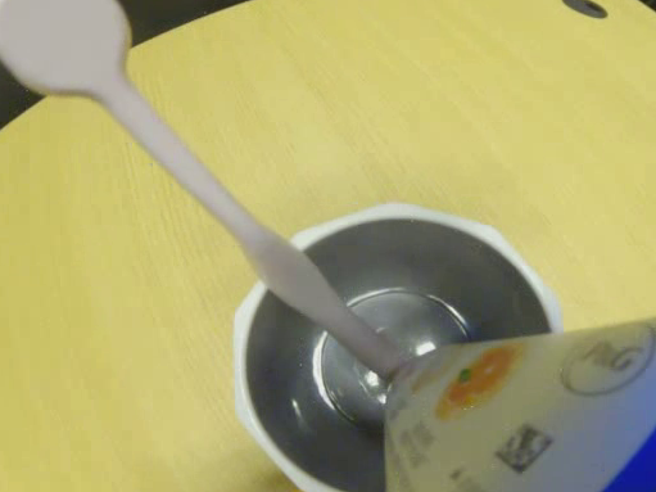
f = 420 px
Prompt: For this image, determine the depth of pixel (146,253).
Response: 28.7 cm

Prompt: Pixel (557,252) is how far from the camera?
Response: 24.7 cm

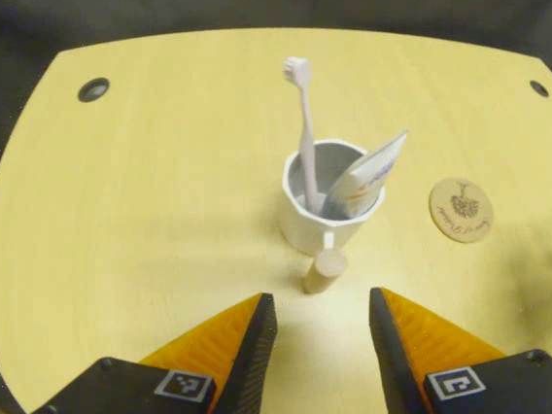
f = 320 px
Prompt: For this image, determine the depth of pixel (77,255).
Response: 32.4 cm

Prompt: The smooth pale wooden desktop at (128,196) is how far from the camera?
Response: 36.1 cm

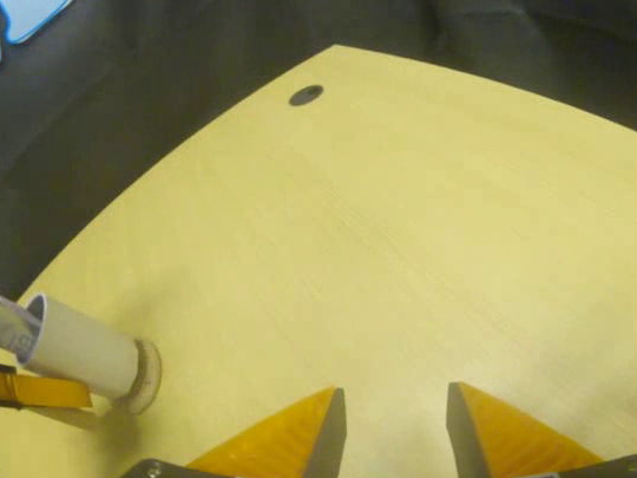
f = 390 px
Prompt: For this image, determine the depth of the round coaster at (148,380).
Response: 31.0 cm

Prompt: The bare desktop at (459,242) is how far from the camera?
Response: 26.7 cm

